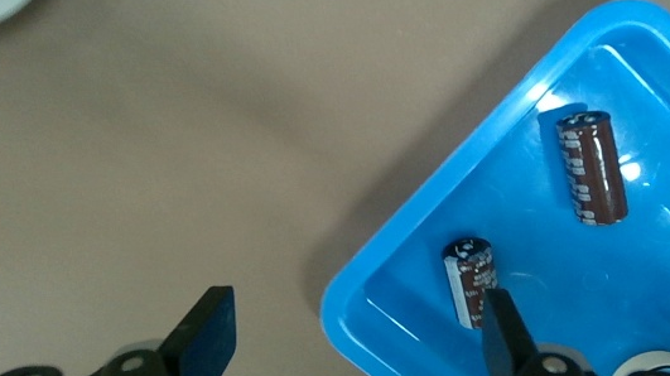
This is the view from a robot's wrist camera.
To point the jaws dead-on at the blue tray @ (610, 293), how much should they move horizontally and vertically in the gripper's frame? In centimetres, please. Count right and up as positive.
+15.5, -5.5

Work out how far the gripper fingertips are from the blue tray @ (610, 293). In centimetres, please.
22.3

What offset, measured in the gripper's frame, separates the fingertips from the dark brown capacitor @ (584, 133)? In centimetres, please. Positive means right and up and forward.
+11.8, +5.4, +10.8

